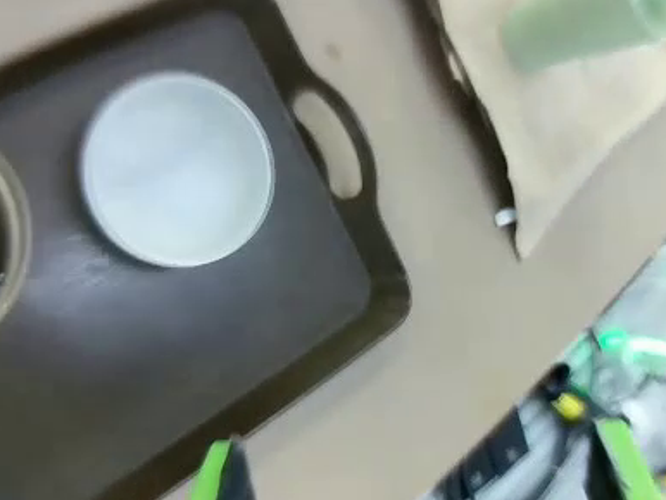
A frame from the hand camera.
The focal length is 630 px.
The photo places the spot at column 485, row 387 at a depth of 54.3 cm.
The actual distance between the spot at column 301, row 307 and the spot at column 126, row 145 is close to 17.2 cm.
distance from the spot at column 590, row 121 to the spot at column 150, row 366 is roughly 48.6 cm
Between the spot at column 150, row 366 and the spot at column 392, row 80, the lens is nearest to the spot at column 150, row 366.
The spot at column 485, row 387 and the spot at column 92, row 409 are 33.7 cm apart.
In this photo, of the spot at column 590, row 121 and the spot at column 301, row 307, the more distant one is the spot at column 590, row 121.
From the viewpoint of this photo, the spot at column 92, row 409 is 37.8 cm away.
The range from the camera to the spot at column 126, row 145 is 36.3 cm.
